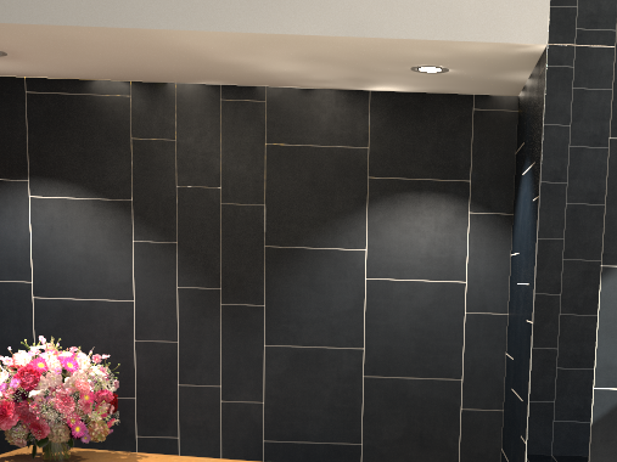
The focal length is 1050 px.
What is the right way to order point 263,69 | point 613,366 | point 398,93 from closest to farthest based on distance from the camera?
1. point 613,366
2. point 263,69
3. point 398,93

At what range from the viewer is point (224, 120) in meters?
6.26

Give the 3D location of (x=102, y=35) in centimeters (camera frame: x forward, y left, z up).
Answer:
(519, 91, 84)

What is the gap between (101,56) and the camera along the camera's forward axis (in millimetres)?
5670

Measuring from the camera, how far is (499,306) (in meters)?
6.06

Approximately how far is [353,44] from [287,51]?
383 mm

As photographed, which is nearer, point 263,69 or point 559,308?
point 559,308

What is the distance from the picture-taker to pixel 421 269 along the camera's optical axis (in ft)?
20.0

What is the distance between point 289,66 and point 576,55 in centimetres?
152

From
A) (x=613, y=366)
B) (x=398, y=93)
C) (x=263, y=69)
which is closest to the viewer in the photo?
(x=613, y=366)

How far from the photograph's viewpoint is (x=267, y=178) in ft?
20.4

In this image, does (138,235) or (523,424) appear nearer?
(523,424)

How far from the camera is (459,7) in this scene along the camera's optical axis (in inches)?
191

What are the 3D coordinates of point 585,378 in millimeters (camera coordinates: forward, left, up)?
(4726, -1271, -655)

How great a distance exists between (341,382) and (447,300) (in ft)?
2.55

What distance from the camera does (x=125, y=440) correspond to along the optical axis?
6.24 metres

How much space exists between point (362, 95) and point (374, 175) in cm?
44

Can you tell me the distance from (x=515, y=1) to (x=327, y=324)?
84.6 inches

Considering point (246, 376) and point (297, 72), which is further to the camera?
point (246, 376)

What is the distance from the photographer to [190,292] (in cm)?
623

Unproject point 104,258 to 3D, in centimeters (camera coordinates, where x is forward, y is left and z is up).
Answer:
(629, 116, -17)

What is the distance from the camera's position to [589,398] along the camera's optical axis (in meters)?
4.72

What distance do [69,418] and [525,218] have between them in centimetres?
254
